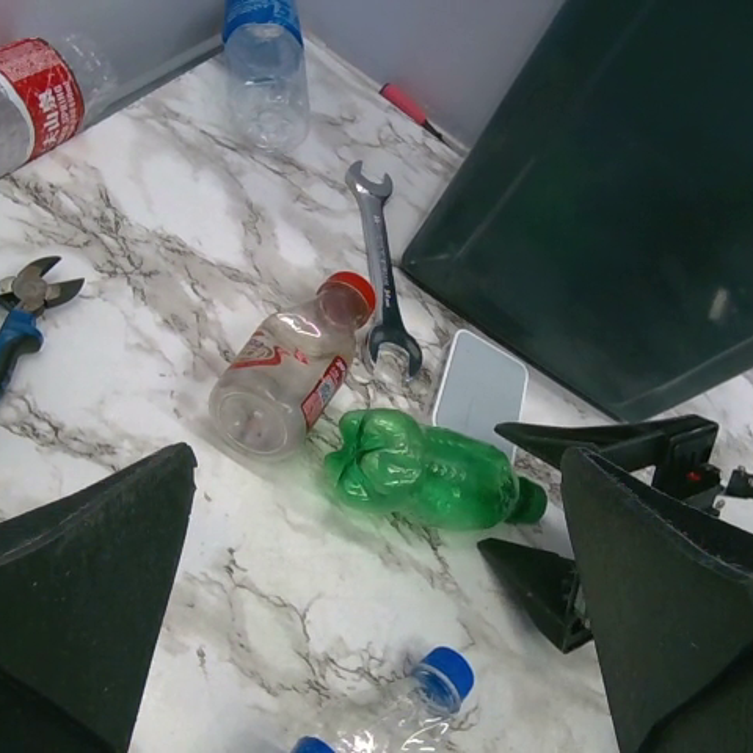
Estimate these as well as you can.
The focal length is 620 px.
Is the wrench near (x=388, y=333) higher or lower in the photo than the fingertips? higher
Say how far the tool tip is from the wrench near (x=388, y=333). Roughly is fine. about 32 cm
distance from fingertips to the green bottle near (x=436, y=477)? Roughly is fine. about 22 cm
